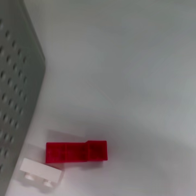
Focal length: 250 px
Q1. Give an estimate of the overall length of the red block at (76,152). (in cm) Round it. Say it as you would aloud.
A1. Five centimetres.

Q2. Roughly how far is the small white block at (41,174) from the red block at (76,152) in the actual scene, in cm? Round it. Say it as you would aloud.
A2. Three centimetres.

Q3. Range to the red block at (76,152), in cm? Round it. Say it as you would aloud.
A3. Twenty centimetres.

